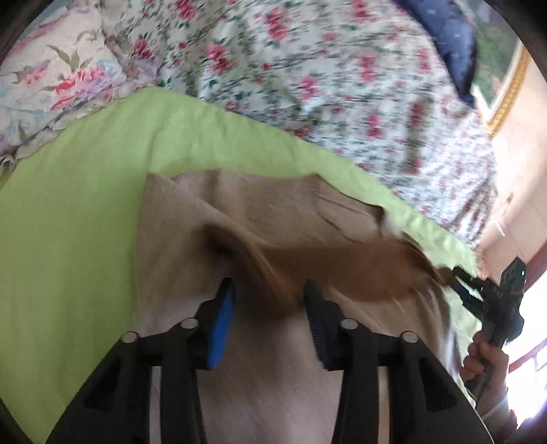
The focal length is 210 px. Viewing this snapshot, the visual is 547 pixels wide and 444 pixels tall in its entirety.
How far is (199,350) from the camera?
0.067 meters

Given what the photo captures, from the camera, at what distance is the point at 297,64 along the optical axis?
0.754ft

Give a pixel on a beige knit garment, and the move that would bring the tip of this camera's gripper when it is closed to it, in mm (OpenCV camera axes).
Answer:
(191, 222), offset (-56, -40, 15)

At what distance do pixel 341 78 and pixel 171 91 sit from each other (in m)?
0.259

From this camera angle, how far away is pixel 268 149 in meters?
0.273

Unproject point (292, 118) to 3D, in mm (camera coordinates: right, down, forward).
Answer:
(39, -188, 320)

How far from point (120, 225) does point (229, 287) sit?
10.5 cm

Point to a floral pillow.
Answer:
(51, 79)

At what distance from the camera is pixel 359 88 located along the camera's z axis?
0.263 metres

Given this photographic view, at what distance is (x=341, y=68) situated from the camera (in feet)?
0.764

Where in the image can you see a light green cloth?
[68, 239]

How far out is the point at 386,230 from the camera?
0.976ft

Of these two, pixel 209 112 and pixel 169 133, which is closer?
pixel 169 133

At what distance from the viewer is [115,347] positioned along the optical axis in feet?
0.184

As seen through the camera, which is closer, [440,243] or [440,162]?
[440,162]

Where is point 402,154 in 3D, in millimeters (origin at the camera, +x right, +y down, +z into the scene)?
(278, -157, 357)

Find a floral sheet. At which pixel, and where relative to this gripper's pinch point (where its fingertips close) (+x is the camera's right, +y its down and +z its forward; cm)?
(307,67), offset (5.5, -26.8, 10.4)

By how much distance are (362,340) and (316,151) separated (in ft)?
1.049

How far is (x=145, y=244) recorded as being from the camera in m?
0.130

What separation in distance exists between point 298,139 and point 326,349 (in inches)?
12.54

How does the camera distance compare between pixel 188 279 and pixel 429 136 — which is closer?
pixel 188 279

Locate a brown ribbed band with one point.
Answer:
(342, 266)
